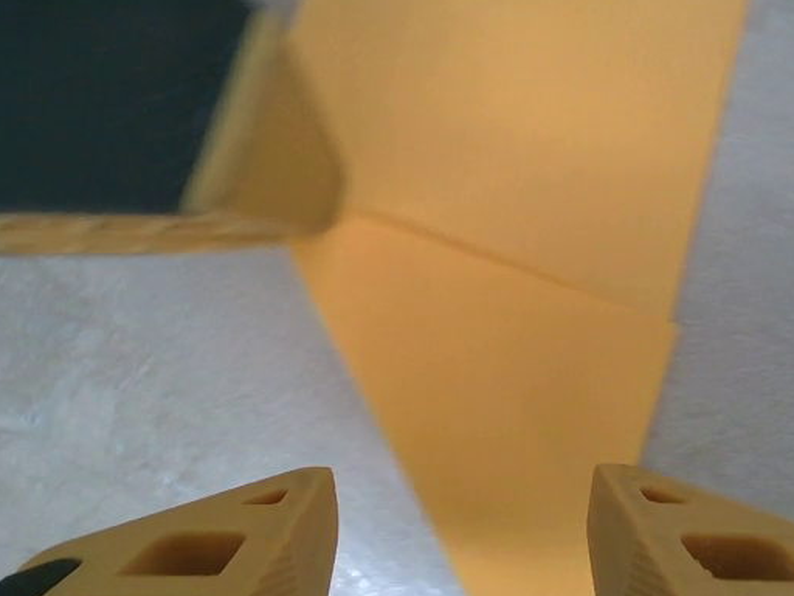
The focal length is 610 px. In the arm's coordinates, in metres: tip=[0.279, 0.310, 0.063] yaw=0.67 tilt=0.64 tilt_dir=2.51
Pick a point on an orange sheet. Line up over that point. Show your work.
Orange sheet: at (506, 379)
Going straight down, the gripper lands at: (509, 450)
Error right in the image ≈ 0.000 m
Error up in the image ≈ 0.016 m
Image right, in the arm's axes = (cos(yaw), sin(yaw)) = (cos(0.67), sin(0.67)) = (0.784, 0.621)
Image up, in the arm's axes = (-sin(yaw), cos(yaw)) = (-0.621, 0.784)
Move = error right · image right + error up · image up = 0.000 · (0.784, 0.621) + 0.016 · (-0.621, 0.784) = (-0.010, 0.013) m
Target = tip + move = (0.279, 0.310) + (-0.010, 0.013) = (0.269, 0.323) m
Length of the move = √((-0.010)² + 0.013²) = 0.016 m
Lined up before the move (within 0.02 m)? 0.016 < 0.02, so yes
